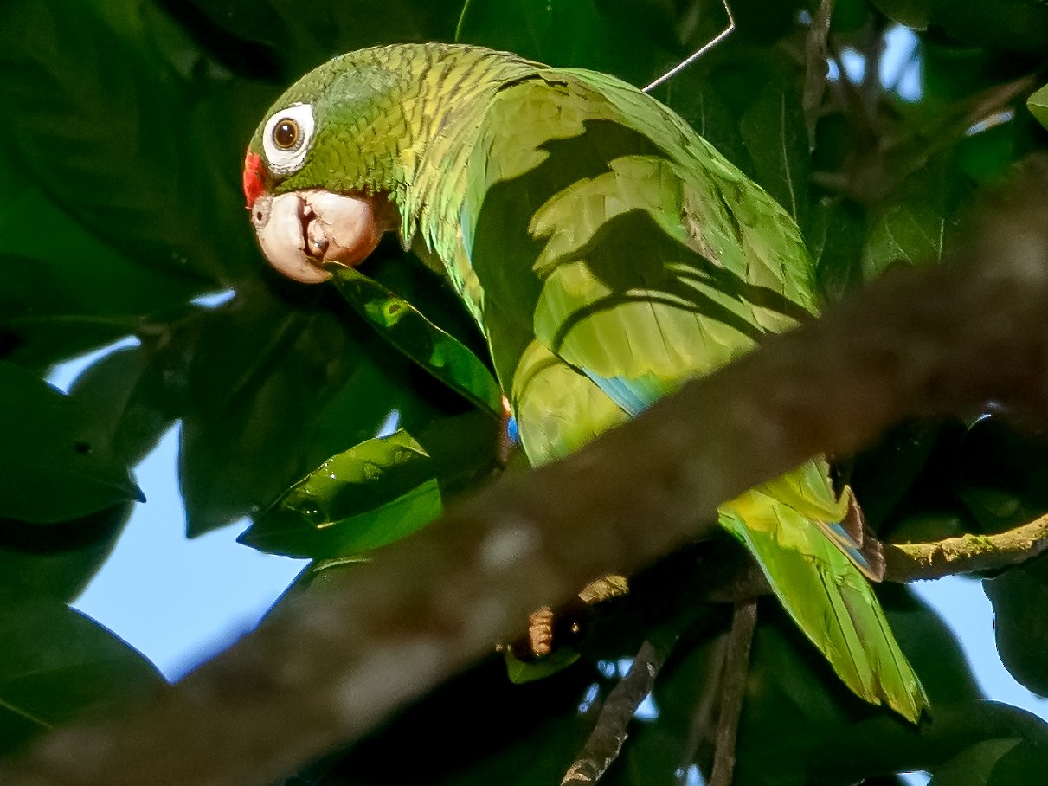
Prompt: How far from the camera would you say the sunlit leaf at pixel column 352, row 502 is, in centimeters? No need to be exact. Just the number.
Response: 43

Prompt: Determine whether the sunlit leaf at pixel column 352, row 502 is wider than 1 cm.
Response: Yep

